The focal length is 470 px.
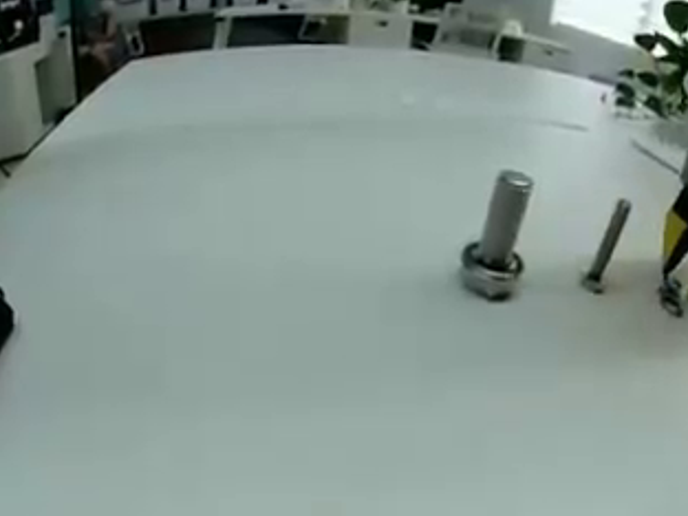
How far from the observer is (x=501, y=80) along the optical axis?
863mm

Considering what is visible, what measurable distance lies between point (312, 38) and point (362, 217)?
374.8 centimetres

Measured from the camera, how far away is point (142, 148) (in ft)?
1.432

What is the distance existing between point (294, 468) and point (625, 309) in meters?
0.223

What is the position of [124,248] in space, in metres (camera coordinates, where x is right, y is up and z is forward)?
(-0.141, 0.012, 0.281)

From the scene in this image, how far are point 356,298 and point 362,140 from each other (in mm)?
253

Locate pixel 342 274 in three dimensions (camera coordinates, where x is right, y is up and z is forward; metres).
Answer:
(-0.001, -0.009, 0.262)

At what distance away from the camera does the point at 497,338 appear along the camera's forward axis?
223 millimetres

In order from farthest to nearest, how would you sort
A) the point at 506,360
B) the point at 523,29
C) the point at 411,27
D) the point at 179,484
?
1. the point at 523,29
2. the point at 411,27
3. the point at 506,360
4. the point at 179,484

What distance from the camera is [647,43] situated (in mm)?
804

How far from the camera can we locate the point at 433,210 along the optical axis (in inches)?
13.16

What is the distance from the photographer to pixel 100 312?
229mm

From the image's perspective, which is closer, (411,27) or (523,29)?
(411,27)

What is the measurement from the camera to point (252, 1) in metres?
4.300

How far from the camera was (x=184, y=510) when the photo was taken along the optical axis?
0.141 meters

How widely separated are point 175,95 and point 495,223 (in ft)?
1.800

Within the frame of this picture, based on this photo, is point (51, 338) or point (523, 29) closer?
point (51, 338)
